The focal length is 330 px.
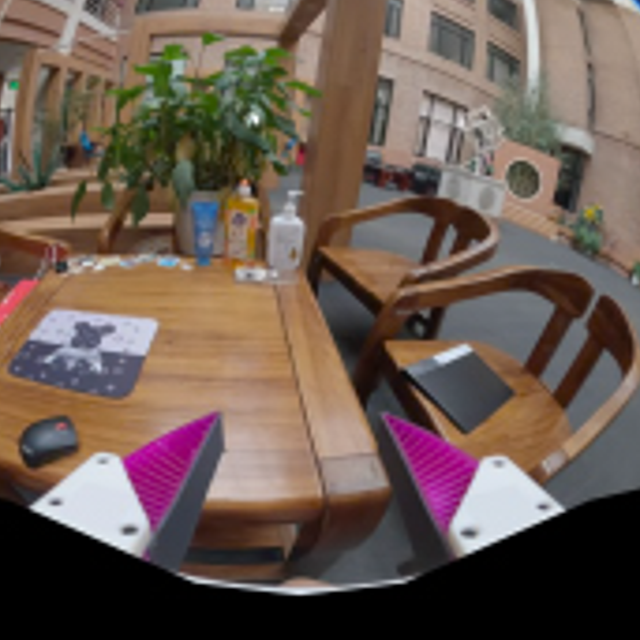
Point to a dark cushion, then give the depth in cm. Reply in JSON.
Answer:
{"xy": [462, 383], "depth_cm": 77.5}

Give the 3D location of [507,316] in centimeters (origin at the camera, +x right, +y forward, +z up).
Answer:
(138.7, 213.8, 0.7)

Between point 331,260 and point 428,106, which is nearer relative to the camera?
point 331,260

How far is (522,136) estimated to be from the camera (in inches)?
194.27

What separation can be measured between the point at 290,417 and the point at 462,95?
7.944 m

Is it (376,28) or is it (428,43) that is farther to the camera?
(428,43)

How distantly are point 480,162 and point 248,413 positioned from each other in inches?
264.08

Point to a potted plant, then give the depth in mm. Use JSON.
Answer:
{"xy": [211, 125], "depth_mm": 1017}

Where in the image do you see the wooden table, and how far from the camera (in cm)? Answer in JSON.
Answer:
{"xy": [200, 368], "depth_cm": 46.8}

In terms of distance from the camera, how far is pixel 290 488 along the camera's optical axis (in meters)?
0.329

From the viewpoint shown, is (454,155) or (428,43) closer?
(428,43)

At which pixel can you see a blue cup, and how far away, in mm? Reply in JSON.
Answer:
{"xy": [203, 226], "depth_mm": 732}

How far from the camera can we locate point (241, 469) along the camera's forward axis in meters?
0.338

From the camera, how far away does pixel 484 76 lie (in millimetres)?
5199

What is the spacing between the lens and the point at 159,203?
1.763m

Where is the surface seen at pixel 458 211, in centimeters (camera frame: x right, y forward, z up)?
(66.1, 138.9, 50.0)

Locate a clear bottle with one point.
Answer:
(286, 233)

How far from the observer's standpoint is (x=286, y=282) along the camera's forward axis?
0.754 meters

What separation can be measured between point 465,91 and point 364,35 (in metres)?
6.262

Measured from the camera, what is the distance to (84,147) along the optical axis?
4.157m

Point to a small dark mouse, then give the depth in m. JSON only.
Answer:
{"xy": [46, 439], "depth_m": 0.257}

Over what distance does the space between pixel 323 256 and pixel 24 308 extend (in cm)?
118.6

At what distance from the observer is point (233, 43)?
13.545 ft
